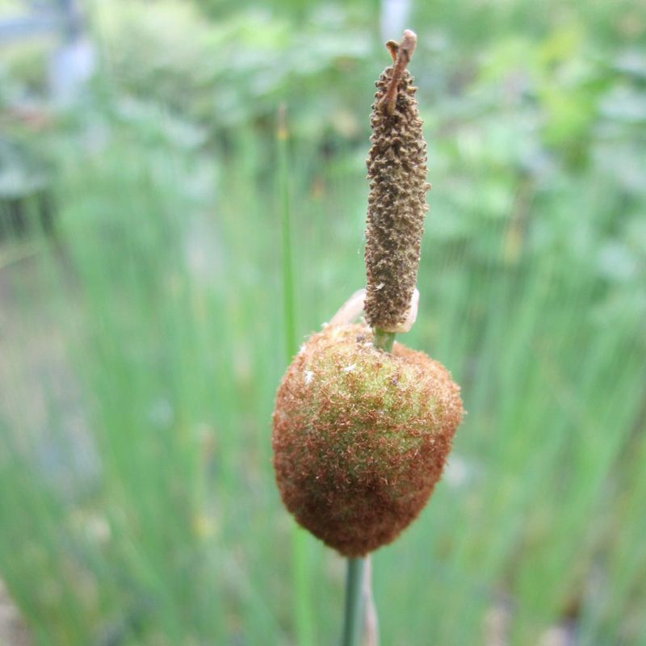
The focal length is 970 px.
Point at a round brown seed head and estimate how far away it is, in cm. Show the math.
Position in the image: (361, 436)
Opposite edges: (345, 554), (371, 331)
Span in the image = sqrt((371 - 345)**2 + (554 - 331)**2) = 225 px
Physical span ~ 2.7 cm
Distance from the camera = focal length * physical span / span in the image = 970 * 2.7 / 225 = 11.6 cm
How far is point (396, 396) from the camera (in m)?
0.114
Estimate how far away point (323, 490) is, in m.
0.118
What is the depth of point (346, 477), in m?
0.115
